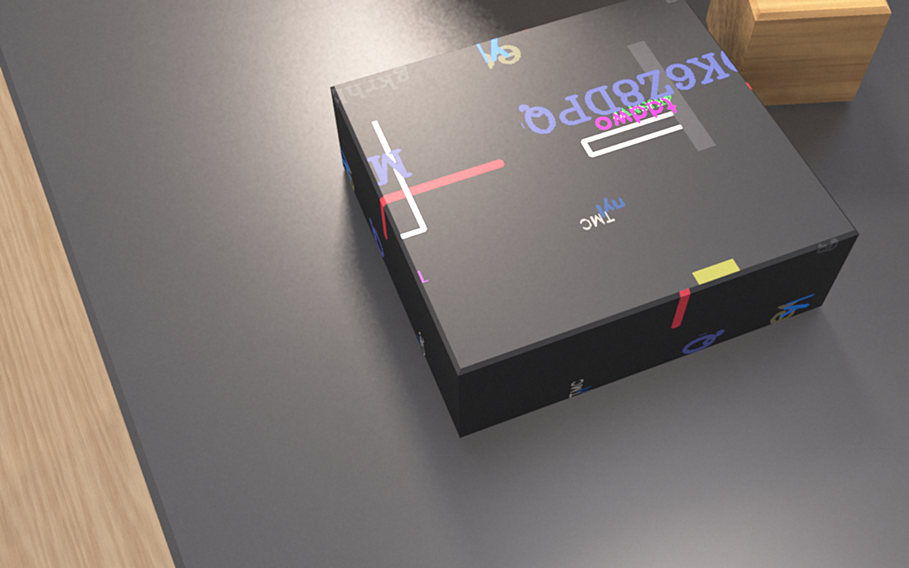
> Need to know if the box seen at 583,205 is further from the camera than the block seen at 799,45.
no
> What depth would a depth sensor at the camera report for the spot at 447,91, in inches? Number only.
9.0
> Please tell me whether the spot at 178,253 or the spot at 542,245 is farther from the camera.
spot at 178,253
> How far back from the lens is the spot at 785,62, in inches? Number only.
9.8
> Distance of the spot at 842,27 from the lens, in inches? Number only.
9.4
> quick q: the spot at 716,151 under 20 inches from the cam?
yes
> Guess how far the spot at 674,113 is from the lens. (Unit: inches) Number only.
8.8
